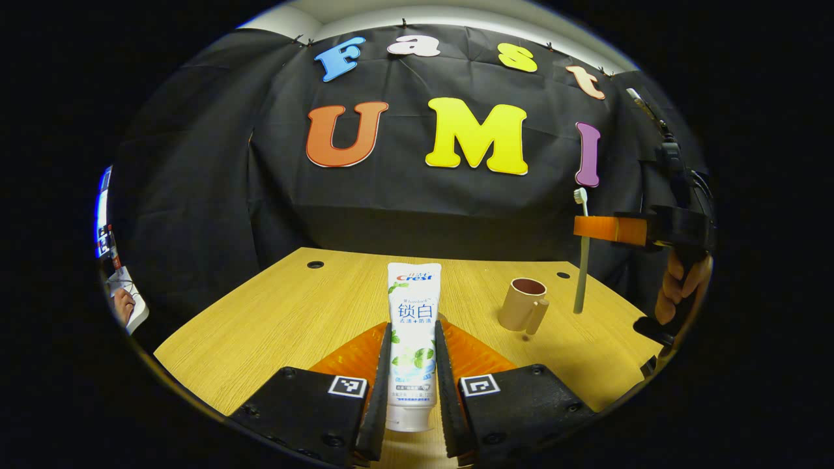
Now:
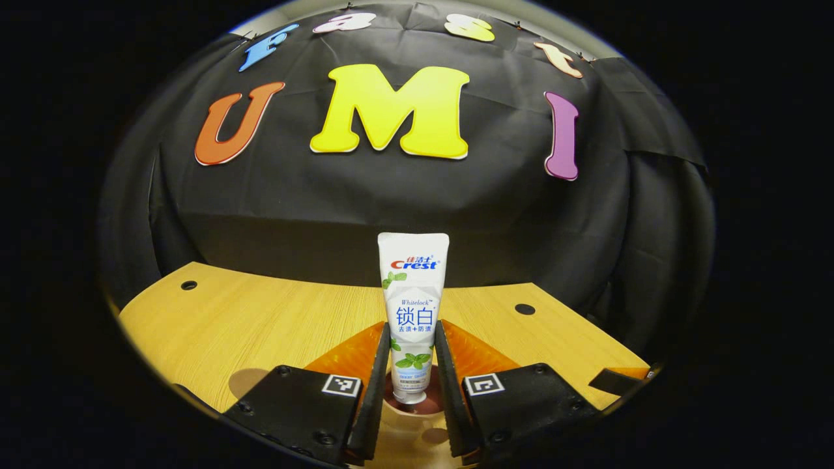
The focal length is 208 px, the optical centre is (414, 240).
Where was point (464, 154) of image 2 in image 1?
[525, 171]
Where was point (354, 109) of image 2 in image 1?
[454, 136]
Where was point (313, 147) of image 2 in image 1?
[428, 162]
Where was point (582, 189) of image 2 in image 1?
[604, 193]
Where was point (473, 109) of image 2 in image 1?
[529, 138]
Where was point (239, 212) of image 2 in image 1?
[367, 204]
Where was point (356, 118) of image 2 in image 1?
[456, 143]
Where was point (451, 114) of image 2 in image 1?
[517, 144]
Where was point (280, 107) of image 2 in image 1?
[391, 126]
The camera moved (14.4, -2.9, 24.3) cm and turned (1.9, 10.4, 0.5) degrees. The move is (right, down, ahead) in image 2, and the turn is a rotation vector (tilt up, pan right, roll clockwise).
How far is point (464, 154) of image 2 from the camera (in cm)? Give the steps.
Match in image 1: (525, 171)
Lens distortion: too large to triangulate
Estimated depth ~ 40.4 cm
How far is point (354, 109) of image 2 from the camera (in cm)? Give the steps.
Match in image 1: (454, 136)
Lens distortion: too large to triangulate
Estimated depth ~ 35.4 cm
